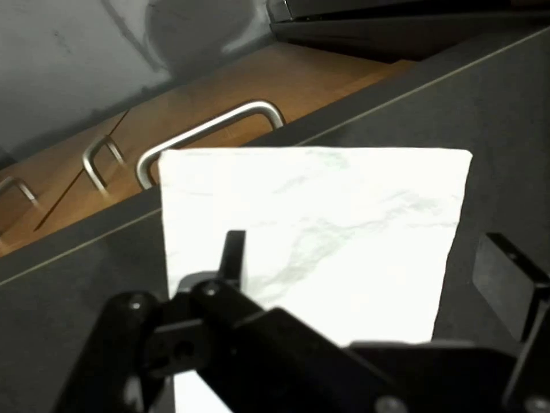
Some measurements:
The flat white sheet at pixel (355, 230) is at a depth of 0.206m.
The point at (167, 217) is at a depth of 0.191m.
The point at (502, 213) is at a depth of 0.222m.
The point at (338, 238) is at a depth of 0.206m.
